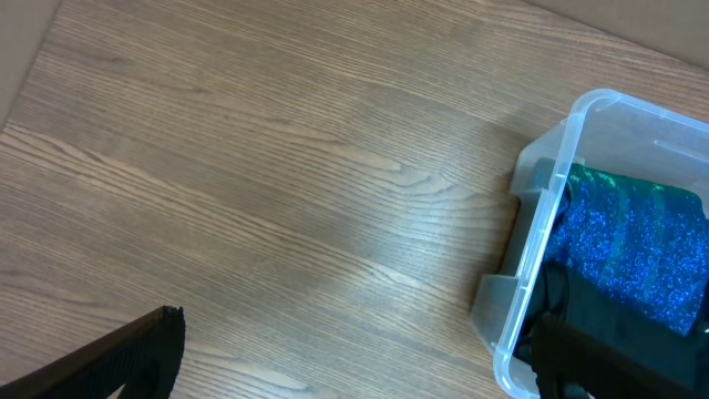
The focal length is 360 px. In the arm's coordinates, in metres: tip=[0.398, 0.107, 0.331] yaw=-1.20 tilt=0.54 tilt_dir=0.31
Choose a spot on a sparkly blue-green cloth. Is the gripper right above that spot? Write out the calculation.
Sparkly blue-green cloth: at (628, 237)
Going straight down, the gripper lands at: (345, 252)
Offset right in the picture ≈ 0.299 m
Offset up in the picture ≈ 0.022 m
Picture right, in the arm's axes = (cos(yaw), sin(yaw)) = (cos(-1.20), sin(-1.20)) = (0.362, -0.932)
Picture up, in the arm's axes = (-sin(yaw), cos(yaw)) = (0.932, 0.362)
Move = offset right × picture right + offset up × picture up = 0.299 × (0.362, -0.932) + 0.022 × (0.932, 0.362) = (0.129, -0.271) m
New position = tip + move = (0.398, 0.107) + (0.129, -0.271) = (0.527, -0.164) m
Length of the move = √(0.129² + (-0.271)²) = 0.300 m
Lined up (within 0.02 m)? 0.300 ≥ 0.02, so no
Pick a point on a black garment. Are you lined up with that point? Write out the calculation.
Black garment: at (670, 354)
Going straight down, the gripper lands at: (345, 252)
Offset right in the picture ≈ 0.323 m
Offset up in the picture ≈ -0.092 m
Picture right, in the arm's axes = (cos(yaw), sin(yaw)) = (cos(-1.20), sin(-1.20)) = (0.362, -0.932)
Picture up, in the arm's axes = (-sin(yaw), cos(yaw)) = (0.932, 0.362)
Move = offset right × picture right + offset up × picture up = 0.323 × (0.362, -0.932) + (-0.092) × (0.932, 0.362) = (0.031, -0.334) m
New position = tip + move = (0.398, 0.107) + (0.031, -0.334) = (0.429, -0.227) m
Length of the move = √(0.031² + (-0.334)²) = 0.335 m
Lined up (within 0.02 m)? 0.335 ≥ 0.02, so no
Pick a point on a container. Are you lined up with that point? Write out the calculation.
Container: at (622, 136)
Going straight down, the gripper lands at: (345, 252)
Offset right in the picture ≈ 0.274 m
Offset up in the picture ≈ 0.123 m
Picture right, in the arm's axes = (cos(yaw), sin(yaw)) = (cos(-1.20), sin(-1.20)) = (0.362, -0.932)
Picture up, in the arm's axes = (-sin(yaw), cos(yaw)) = (0.932, 0.362)
Move = offset right × picture right + offset up × picture up = 0.274 × (0.362, -0.932) + 0.123 × (0.932, 0.362) = (0.214, -0.211) m
New position = tip + move = (0.398, 0.107) + (0.214, -0.211) = (0.612, -0.104) m
Length of the move = √(0.214² + (-0.211)²) = 0.301 m
Lined up (within 0.02 m)? 0.301 ≥ 0.02, so no
